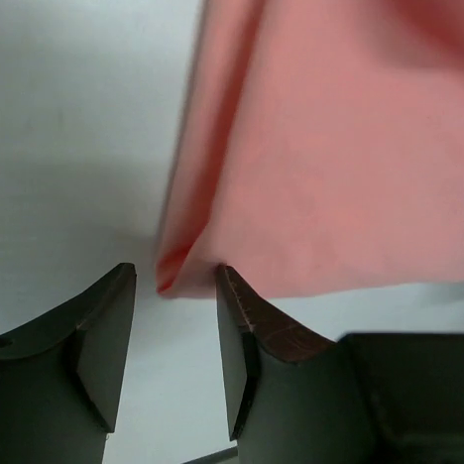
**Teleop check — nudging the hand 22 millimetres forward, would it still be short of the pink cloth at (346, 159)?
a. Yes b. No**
a

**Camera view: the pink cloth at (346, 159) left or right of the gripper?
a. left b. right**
b

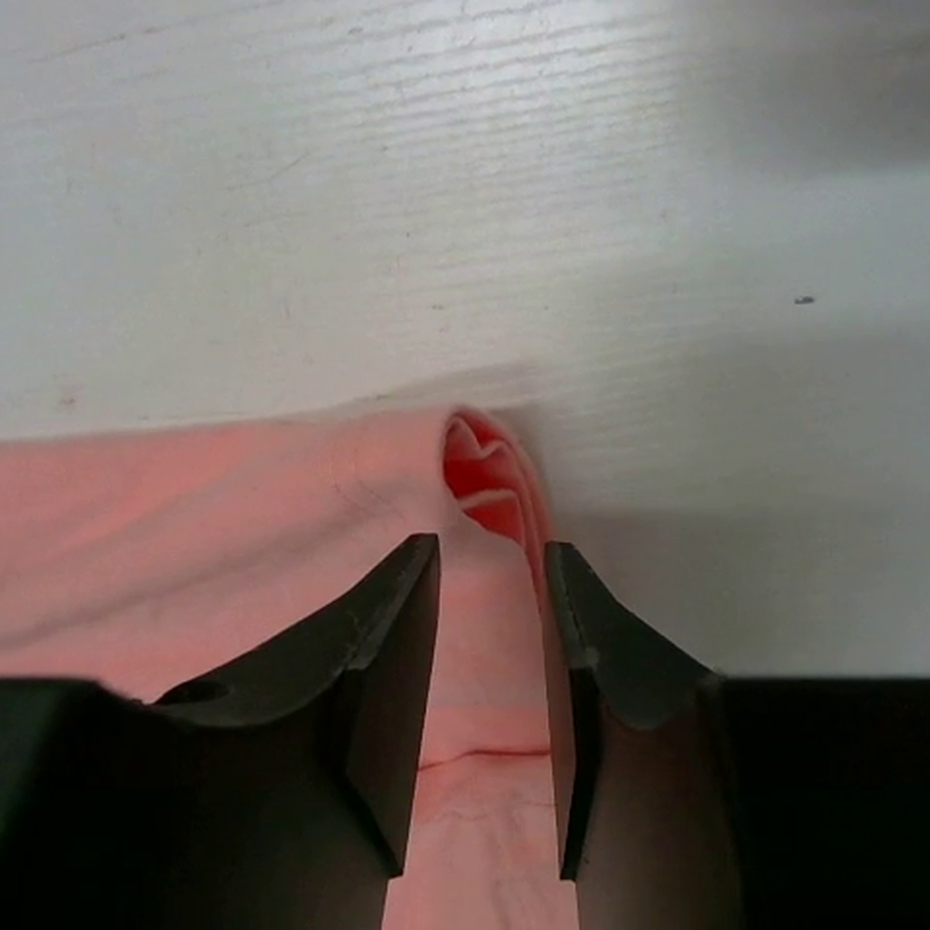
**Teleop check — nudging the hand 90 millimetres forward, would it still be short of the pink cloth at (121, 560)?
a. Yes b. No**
b

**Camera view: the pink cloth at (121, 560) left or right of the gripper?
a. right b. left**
b

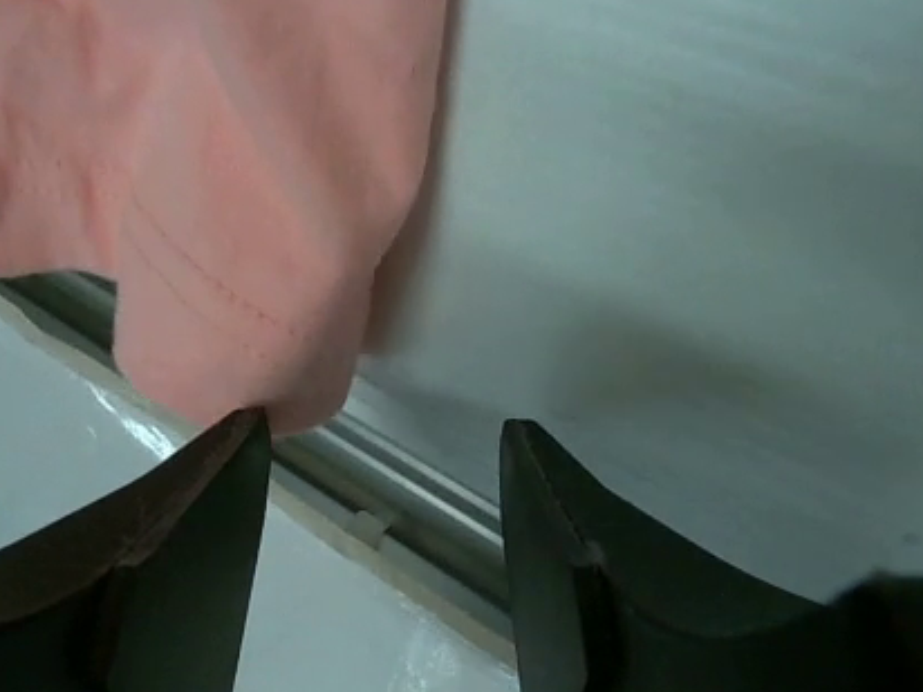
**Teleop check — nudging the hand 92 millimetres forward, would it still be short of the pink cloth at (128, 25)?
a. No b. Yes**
a

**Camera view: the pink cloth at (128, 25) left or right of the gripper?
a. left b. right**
a

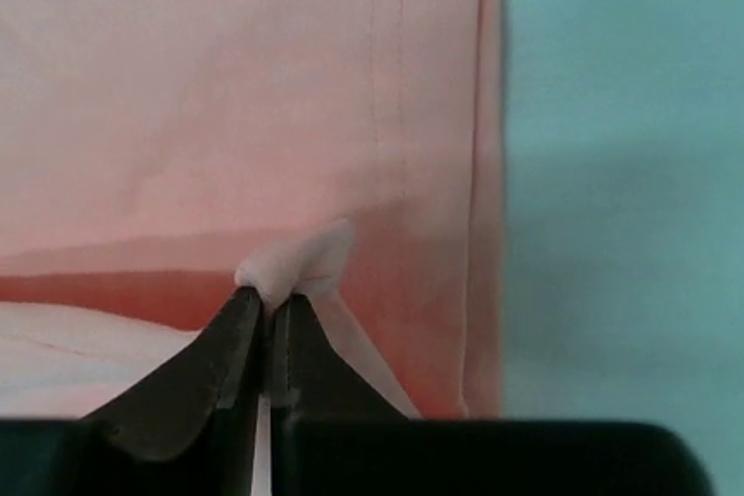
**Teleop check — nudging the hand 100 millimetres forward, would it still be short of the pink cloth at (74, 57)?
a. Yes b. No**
b

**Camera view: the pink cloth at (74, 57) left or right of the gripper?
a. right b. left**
b

